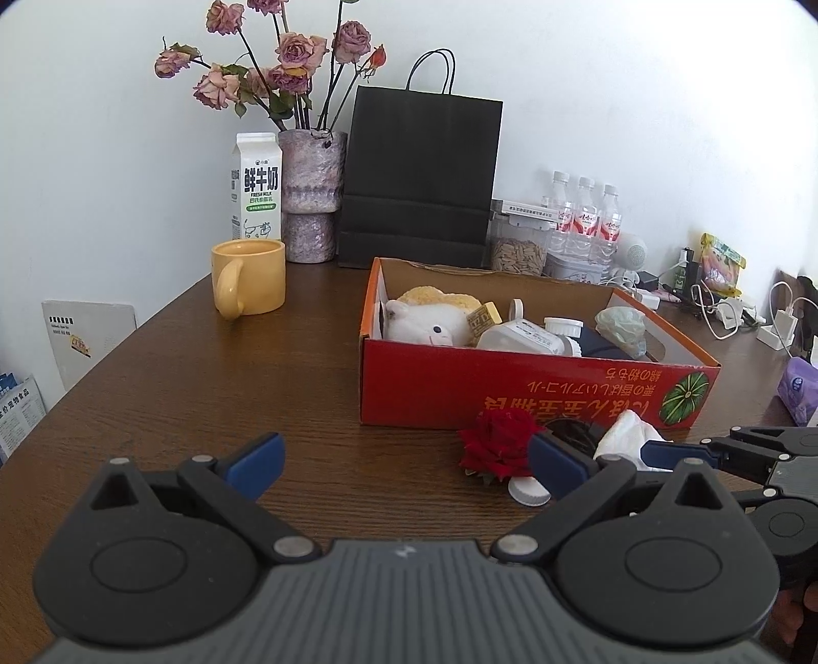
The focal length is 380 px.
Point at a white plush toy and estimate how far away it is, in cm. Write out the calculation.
Position in the image: (410, 324)
Edge pixels: (385, 321), (469, 326)
Size in the image = √((469 − 385)² + (326 − 321)²) = 84 px
Real size ≈ 7.4 cm
Distance = focal length × real size / size in the image = 380 × 7.4 / 84 = 33.5 cm
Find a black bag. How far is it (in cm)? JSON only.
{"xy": [422, 155], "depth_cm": 59.0}
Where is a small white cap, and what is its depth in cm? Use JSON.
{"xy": [524, 490], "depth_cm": 21.7}
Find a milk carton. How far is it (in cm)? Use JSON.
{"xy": [256, 153], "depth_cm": 52.3}
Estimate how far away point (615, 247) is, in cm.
72.7
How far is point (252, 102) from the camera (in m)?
0.495
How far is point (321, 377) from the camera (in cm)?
33.3
